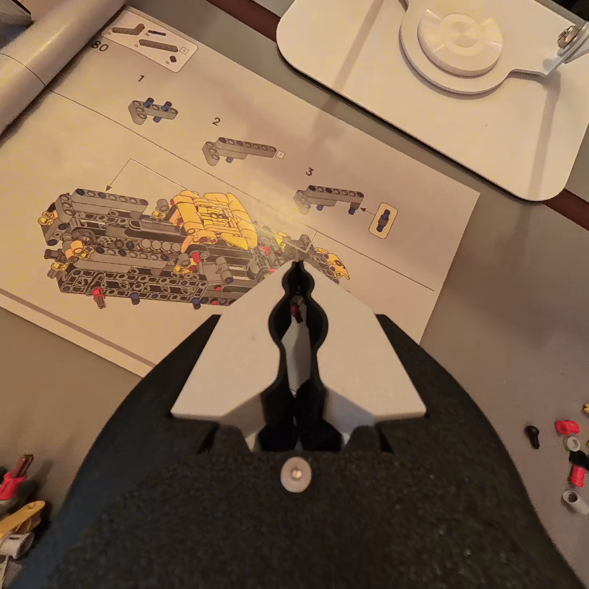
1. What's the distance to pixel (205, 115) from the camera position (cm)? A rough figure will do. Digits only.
16
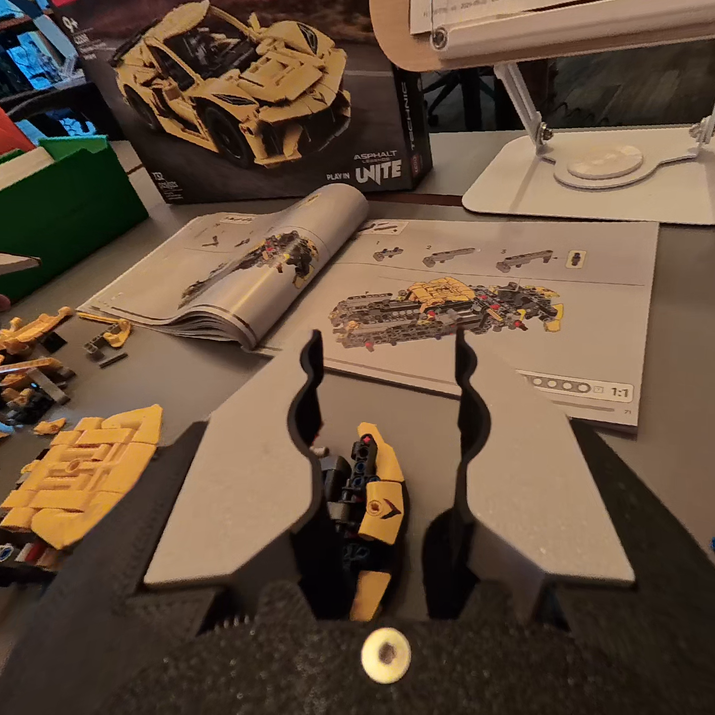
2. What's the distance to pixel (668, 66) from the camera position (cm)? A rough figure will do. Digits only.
214
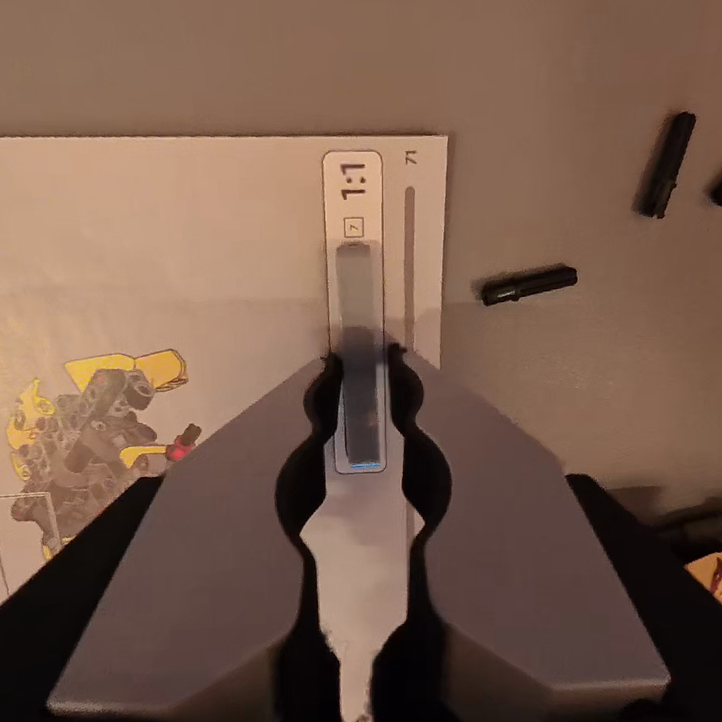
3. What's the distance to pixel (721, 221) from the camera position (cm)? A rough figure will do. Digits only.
16
